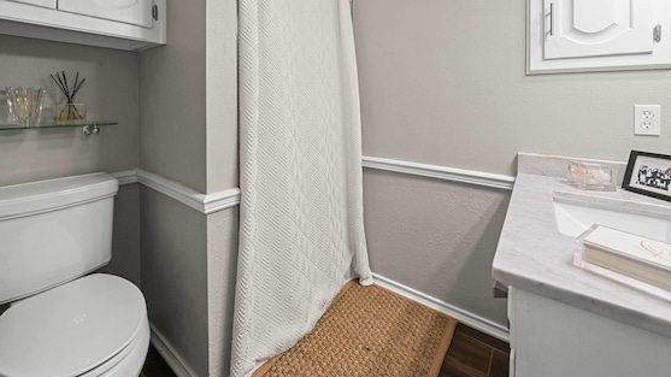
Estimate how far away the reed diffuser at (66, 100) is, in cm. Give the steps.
Edge pixels: (63, 69), (63, 123)
Real size: about 23.3 cm
Size in pixels = 123 - 69 = 54 px
Focal length: about 300 px
Depth = focal length * real size / size in pixels = 300 * 23.3 / 54 = 129.4 cm
